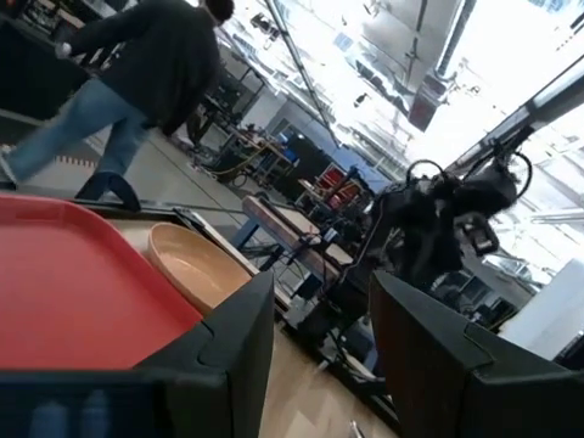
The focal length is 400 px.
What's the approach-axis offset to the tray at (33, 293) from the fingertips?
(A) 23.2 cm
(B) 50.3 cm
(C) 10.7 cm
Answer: A
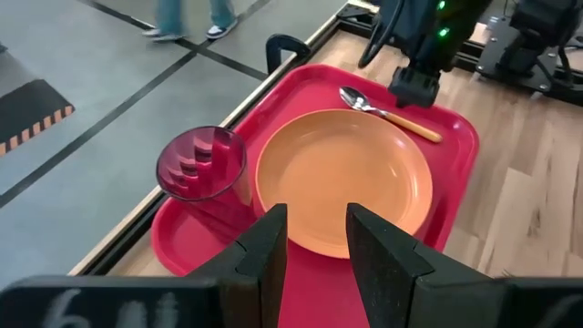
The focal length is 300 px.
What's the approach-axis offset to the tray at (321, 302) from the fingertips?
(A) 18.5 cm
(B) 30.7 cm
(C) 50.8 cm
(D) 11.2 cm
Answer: A
